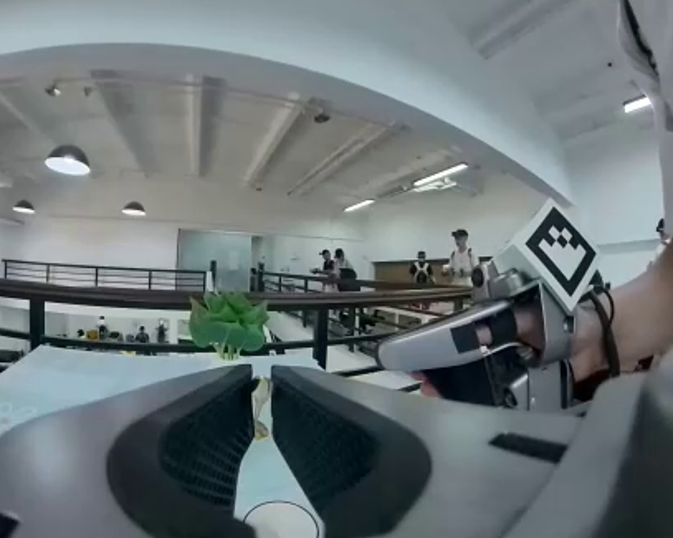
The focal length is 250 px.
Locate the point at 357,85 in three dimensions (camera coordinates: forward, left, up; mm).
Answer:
(1238, -177, 1029)

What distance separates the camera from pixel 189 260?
457.9cm

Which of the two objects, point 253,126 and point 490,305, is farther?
point 253,126

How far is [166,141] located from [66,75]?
8.322 feet

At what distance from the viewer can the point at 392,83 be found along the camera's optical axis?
1.387 m

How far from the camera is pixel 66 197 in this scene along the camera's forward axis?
10.355 ft

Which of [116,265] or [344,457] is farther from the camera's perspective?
[116,265]

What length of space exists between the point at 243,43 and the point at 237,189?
4.496 m

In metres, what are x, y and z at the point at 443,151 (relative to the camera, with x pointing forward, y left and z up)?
(4.552, -2.151, 2.168)

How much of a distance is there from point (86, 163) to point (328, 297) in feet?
9.053

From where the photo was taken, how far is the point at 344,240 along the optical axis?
6.117m

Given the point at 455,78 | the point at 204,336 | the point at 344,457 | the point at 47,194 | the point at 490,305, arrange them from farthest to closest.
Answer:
the point at 47,194, the point at 455,78, the point at 204,336, the point at 490,305, the point at 344,457

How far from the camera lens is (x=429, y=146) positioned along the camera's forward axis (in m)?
4.420

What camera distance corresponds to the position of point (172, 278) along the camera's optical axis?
15.255 ft

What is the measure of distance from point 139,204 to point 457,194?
269.00 inches

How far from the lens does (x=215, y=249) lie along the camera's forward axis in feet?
15.925

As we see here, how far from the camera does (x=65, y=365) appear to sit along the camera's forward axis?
0.448 m

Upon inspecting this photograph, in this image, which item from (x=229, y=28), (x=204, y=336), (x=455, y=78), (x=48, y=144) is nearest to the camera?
(x=204, y=336)

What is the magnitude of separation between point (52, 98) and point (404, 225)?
7.114m

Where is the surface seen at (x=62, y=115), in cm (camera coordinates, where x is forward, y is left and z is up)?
(181.9, 394.8, 232.2)

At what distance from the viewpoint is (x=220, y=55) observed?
864mm

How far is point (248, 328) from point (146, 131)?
194.37 inches
